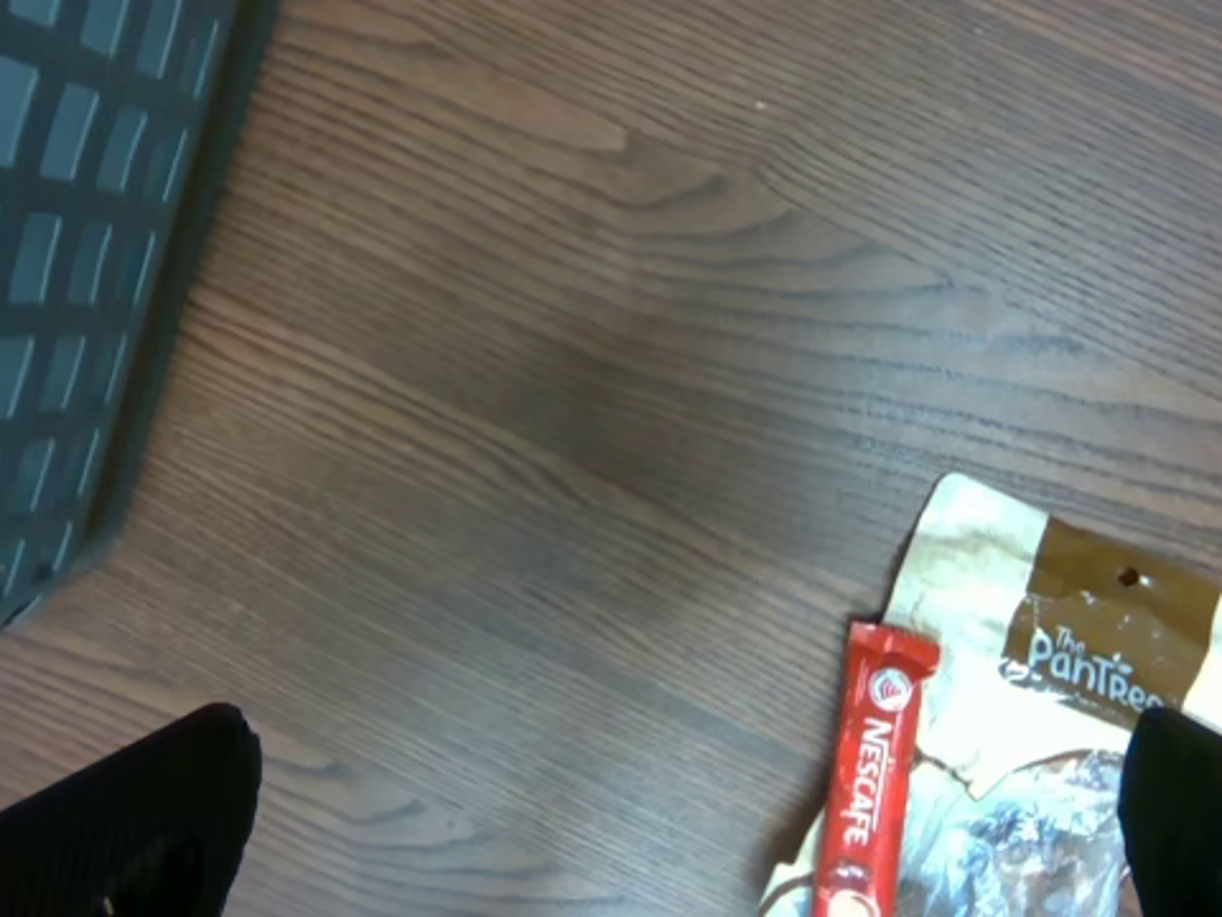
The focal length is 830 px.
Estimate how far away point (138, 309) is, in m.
0.289
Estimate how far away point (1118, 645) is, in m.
0.303
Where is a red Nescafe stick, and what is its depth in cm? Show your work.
Position in the image: (889, 653)
Edges: (833, 769), (906, 779)
Apparent size = √((906 - 833)² + (779 - 769)²) = 74 px
Actual size ≈ 2.7 cm
Depth = focal length · actual size / apparent size = 830 · 2.7 / 74 = 30.3 cm
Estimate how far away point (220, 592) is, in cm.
34.2
